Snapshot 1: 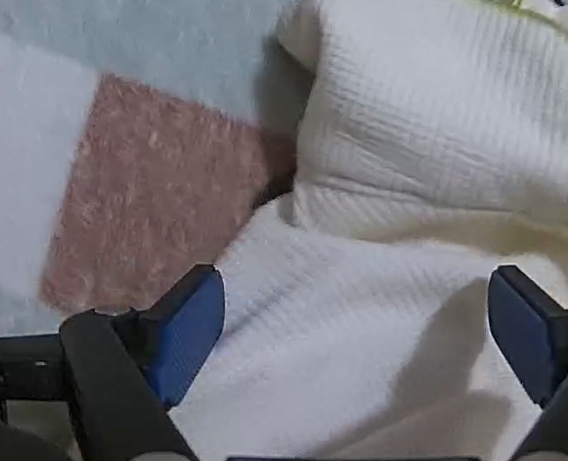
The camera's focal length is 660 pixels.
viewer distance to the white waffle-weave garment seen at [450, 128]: 15.8 centimeters
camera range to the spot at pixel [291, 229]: 17.4 centimeters
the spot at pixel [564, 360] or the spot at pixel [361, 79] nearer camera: the spot at pixel [564, 360]
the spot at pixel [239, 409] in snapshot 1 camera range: 14.6 centimeters
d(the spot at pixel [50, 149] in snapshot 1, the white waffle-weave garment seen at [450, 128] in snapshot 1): 10.5 centimeters
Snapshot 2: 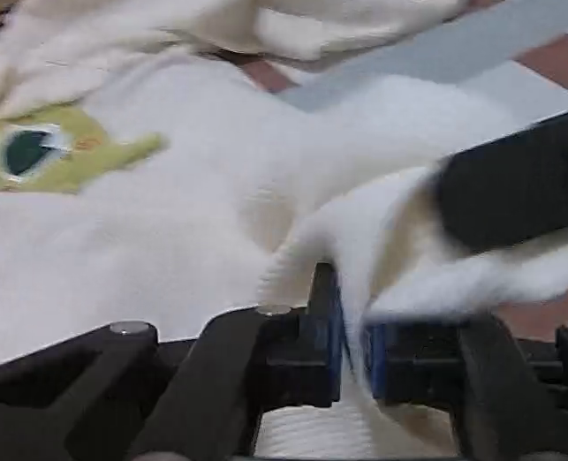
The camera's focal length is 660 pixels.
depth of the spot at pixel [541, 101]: 41.2 centimeters
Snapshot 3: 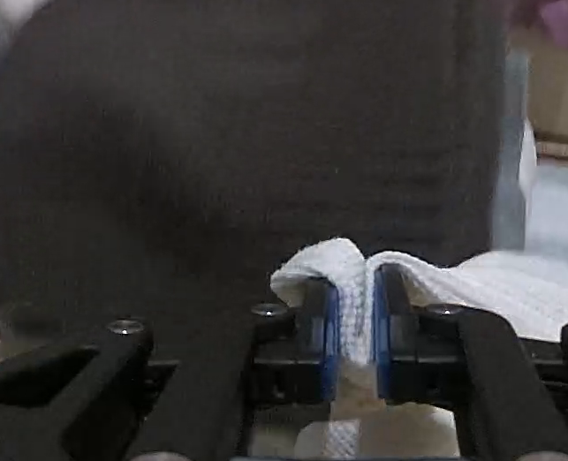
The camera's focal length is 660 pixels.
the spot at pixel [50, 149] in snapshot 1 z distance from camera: 17.0 centimeters
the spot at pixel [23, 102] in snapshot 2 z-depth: 40.3 centimeters
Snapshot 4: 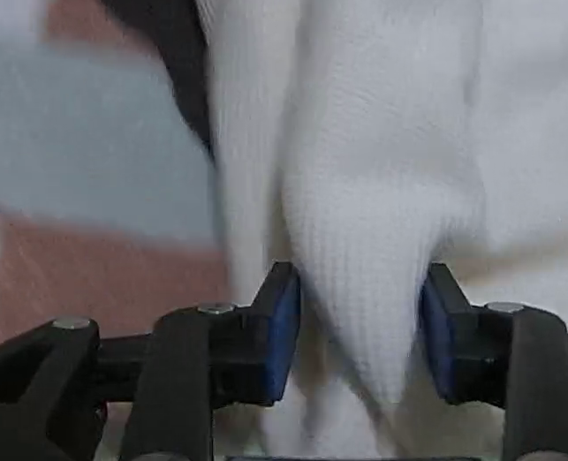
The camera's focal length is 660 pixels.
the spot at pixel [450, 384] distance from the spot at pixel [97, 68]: 15.8 centimeters
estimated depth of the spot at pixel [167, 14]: 23.2 centimeters
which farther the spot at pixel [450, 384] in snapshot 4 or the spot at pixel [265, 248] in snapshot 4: the spot at pixel [265, 248] in snapshot 4
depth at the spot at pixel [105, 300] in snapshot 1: 16.7 centimeters
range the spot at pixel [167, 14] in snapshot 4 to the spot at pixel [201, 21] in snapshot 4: 1.4 centimeters
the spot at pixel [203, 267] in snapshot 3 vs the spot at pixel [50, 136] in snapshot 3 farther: the spot at pixel [50, 136] in snapshot 3
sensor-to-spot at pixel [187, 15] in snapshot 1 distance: 20.1 centimeters
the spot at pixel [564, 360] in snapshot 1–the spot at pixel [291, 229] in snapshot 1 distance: 8.8 centimeters
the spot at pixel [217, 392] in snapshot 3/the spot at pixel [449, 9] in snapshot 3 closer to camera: the spot at pixel [217, 392] in snapshot 3
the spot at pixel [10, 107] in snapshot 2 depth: 40.0 centimeters
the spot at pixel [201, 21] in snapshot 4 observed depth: 22.9 centimeters
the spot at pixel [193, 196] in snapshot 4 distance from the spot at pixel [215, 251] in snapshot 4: 1.9 centimeters
